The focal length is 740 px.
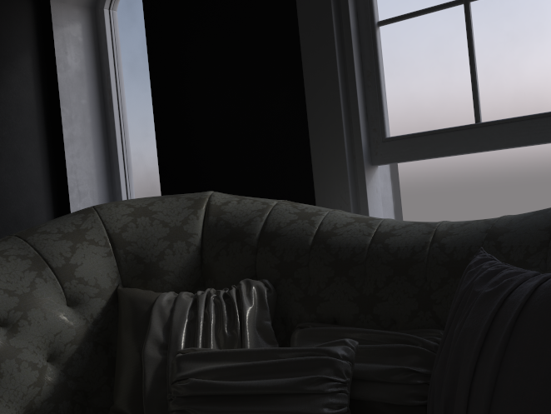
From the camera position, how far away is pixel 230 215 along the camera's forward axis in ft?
8.44

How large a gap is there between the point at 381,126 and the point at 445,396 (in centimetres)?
146

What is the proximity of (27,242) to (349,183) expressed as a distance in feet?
3.92

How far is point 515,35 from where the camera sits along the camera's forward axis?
8.24 feet

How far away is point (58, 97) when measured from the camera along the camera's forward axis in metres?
4.45

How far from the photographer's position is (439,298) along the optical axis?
6.63 feet

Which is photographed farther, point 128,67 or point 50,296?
point 128,67

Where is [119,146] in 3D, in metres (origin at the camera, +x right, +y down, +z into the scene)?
(-0.95, -0.37, 4.61)

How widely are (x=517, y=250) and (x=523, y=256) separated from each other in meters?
0.03

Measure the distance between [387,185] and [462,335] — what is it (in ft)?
5.38

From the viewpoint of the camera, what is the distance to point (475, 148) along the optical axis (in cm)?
261

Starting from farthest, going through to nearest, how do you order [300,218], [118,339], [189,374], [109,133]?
[109,133], [300,218], [118,339], [189,374]

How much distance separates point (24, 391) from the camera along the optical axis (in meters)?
2.21

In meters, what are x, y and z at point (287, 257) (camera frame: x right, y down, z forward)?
(0.04, 0.16, 2.39)

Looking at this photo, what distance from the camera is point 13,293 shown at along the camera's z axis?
2.28 meters

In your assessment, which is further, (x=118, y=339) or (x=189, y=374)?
(x=118, y=339)

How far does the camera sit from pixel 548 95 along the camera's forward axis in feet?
8.03

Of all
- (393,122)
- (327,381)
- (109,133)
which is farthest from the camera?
(109,133)

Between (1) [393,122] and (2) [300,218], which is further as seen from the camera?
(1) [393,122]

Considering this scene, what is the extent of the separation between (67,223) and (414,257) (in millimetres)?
1164

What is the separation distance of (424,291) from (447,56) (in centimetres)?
104

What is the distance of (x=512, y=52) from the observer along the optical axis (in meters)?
2.52

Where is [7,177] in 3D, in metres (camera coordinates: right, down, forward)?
(-1.49, -0.17, 4.27)
